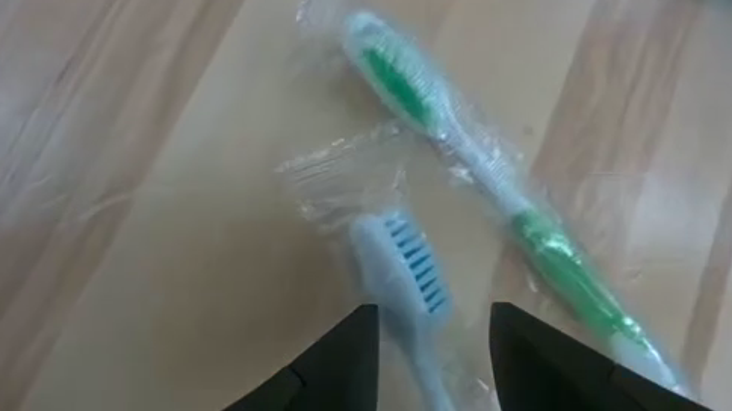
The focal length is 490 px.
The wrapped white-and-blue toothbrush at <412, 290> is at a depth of one hundred twelve millimetres.
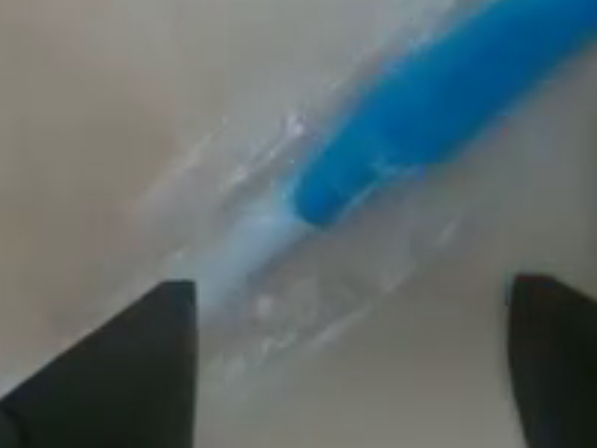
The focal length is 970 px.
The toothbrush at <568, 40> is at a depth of one hundred millimetres.
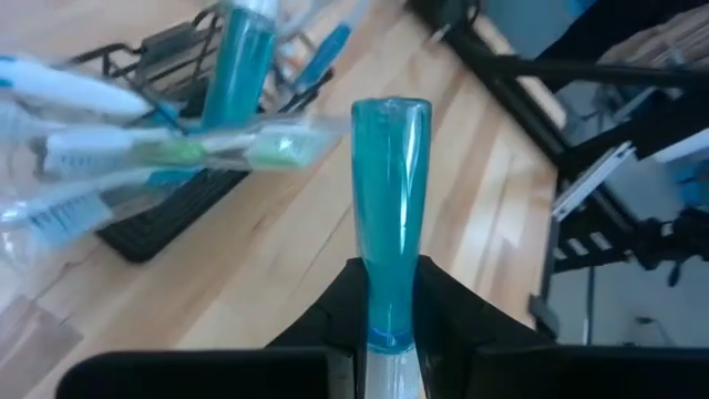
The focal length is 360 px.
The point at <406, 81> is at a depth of four hundred fifty-eight millimetres.
